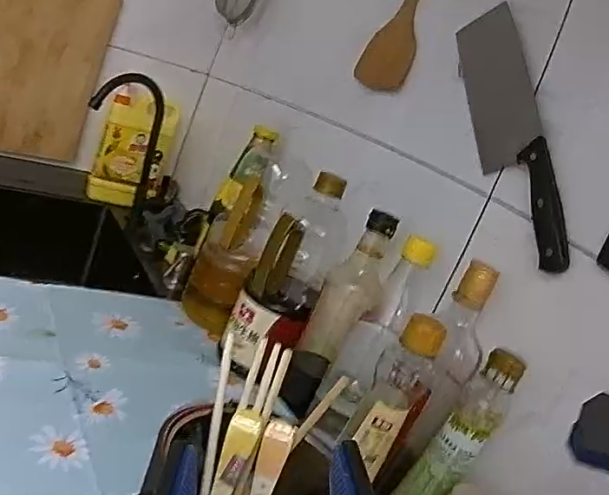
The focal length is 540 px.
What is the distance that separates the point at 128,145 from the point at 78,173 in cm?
13.0

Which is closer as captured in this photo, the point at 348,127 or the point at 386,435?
the point at 386,435

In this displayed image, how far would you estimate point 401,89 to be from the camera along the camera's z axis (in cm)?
64.5

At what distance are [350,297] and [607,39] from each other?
378 mm

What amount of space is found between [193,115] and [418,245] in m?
0.788

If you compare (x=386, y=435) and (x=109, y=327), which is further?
(x=109, y=327)

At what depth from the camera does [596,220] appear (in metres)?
0.419

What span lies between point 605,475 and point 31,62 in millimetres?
1101

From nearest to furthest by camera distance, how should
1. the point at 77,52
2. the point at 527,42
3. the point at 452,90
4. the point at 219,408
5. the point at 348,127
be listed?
the point at 219,408 → the point at 527,42 → the point at 452,90 → the point at 348,127 → the point at 77,52

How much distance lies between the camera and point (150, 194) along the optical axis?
1060 millimetres

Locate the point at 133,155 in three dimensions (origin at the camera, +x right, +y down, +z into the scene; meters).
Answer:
(-0.344, -0.195, 1.045)

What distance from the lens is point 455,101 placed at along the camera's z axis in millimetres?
571

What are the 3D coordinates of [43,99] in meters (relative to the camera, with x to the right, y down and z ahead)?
(-0.510, -0.312, 0.956)

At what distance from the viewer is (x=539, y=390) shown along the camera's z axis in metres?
0.432

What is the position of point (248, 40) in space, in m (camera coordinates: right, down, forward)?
(-0.104, -0.413, 1.005)

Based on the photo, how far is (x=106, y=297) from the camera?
0.684m

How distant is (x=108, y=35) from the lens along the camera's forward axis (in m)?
0.974

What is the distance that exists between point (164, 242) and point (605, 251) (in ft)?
2.320

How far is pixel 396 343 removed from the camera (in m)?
0.443

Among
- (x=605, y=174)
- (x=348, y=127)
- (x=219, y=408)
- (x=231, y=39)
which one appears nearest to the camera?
(x=219, y=408)

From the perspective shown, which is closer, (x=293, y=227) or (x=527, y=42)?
(x=527, y=42)

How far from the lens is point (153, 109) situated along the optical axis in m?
1.045

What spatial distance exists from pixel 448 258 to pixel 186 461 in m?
0.474
